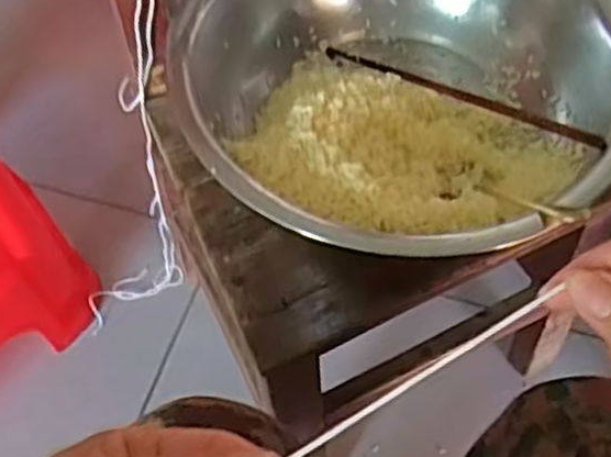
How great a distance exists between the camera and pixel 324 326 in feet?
1.75

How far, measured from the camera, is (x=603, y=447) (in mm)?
395

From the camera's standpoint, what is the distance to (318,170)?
1.702ft

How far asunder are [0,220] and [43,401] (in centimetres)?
21.9

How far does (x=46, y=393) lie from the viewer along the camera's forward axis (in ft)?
2.89

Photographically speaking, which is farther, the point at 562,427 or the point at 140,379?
the point at 140,379

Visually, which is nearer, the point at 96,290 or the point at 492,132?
the point at 492,132

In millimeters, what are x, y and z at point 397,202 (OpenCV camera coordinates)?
(57, -16, 503)

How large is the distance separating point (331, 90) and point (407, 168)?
0.08 metres

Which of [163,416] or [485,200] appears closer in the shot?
[163,416]

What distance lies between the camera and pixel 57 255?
2.889 feet

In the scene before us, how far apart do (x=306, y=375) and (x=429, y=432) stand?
0.28m

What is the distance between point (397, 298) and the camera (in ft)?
1.77

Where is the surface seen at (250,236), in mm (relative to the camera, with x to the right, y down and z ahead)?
(-39, 6, 577)

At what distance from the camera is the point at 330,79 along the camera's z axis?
1.938 feet

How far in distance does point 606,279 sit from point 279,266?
0.975 feet

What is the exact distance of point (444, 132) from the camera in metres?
0.58

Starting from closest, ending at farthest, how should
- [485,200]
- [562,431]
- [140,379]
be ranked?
[562,431], [485,200], [140,379]

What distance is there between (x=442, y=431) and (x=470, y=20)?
0.42 m

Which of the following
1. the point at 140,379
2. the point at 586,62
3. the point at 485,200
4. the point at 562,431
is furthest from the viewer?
the point at 140,379

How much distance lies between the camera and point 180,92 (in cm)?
53.9

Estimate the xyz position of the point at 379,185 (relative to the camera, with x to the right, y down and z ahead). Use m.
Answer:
(0.048, -0.028, 0.516)

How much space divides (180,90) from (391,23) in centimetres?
21.5
